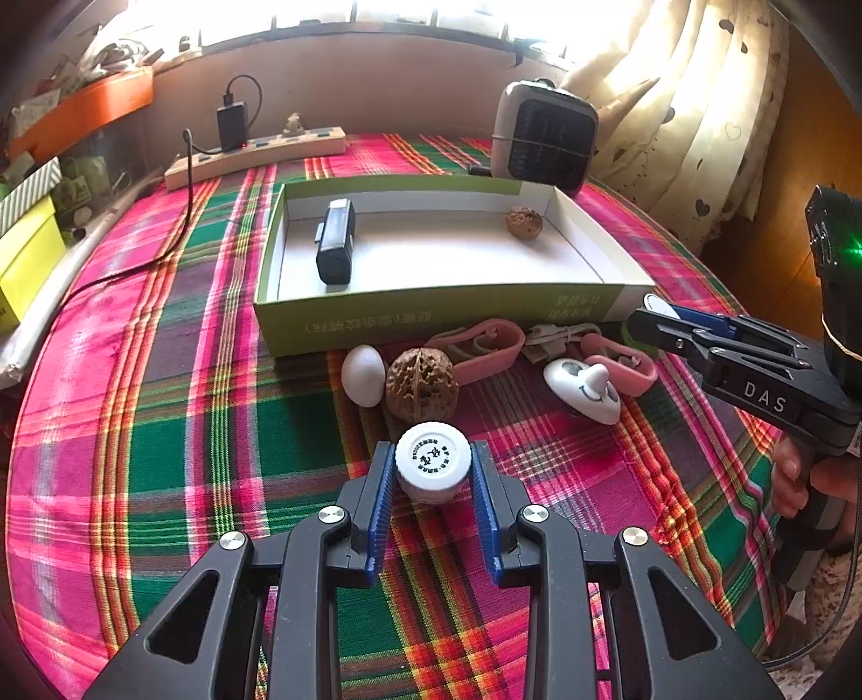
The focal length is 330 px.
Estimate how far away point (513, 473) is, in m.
0.133
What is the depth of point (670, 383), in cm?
18.0
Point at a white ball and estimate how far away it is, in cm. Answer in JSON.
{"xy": [363, 372], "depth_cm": 12.8}
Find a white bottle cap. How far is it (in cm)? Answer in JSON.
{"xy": [432, 455], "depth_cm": 11.1}
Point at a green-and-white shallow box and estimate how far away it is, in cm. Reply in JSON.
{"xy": [438, 261], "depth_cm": 21.6}
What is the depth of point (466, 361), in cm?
14.6
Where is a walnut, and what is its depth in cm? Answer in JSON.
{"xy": [420, 377], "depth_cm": 12.3}
